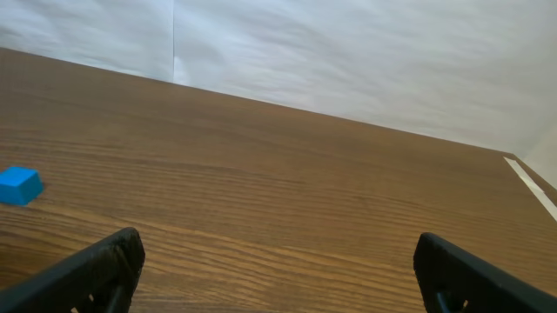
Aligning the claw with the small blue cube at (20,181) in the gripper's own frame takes 259 millimeters to the left and 79 millimeters down.
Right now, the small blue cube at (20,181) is 314 millimeters from the gripper tips.
